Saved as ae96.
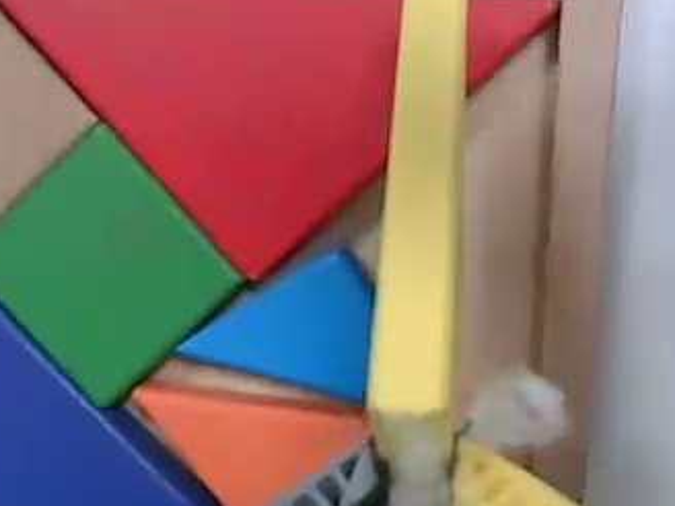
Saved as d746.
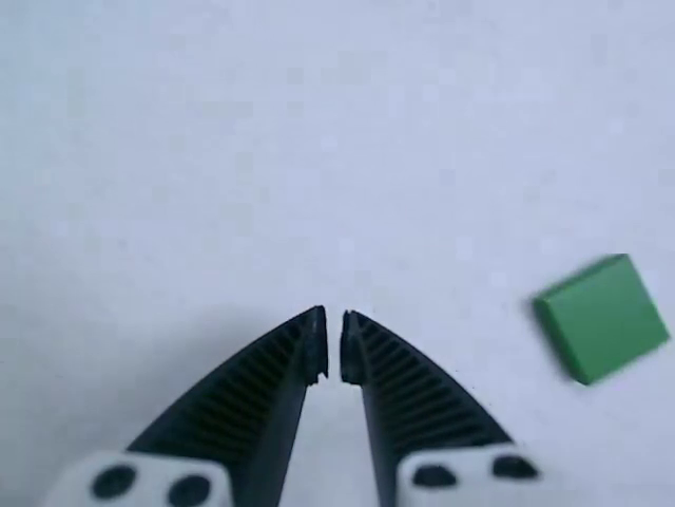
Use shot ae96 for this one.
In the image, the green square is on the left.
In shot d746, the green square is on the right.
